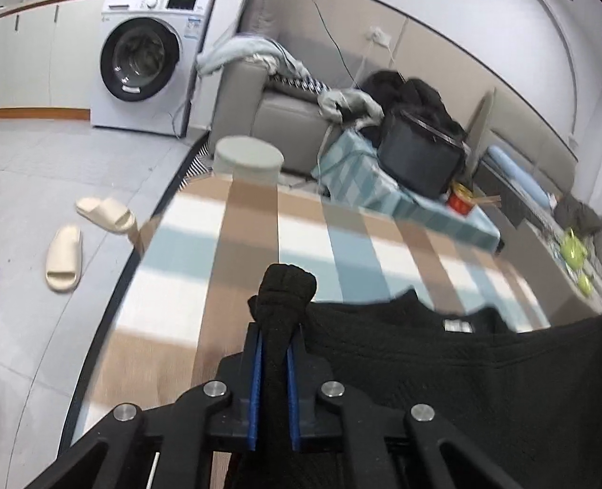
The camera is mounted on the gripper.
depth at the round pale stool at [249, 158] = 41 in
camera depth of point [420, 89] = 60 in
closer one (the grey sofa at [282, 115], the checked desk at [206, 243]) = the checked desk
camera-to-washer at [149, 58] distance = 44 in
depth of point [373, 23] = 61 in
